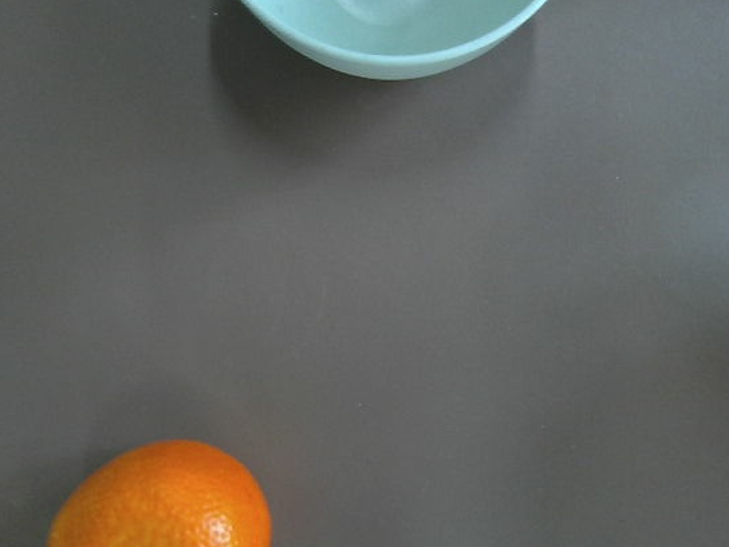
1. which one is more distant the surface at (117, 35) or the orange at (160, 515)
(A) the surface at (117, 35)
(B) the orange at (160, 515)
(A)
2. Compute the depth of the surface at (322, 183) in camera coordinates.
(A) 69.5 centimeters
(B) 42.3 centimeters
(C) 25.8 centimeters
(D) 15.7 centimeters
(C)
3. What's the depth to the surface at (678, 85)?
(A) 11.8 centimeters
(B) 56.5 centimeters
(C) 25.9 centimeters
(C)
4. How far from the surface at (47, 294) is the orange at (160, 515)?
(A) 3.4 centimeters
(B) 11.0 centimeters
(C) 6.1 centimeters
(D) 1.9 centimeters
(B)
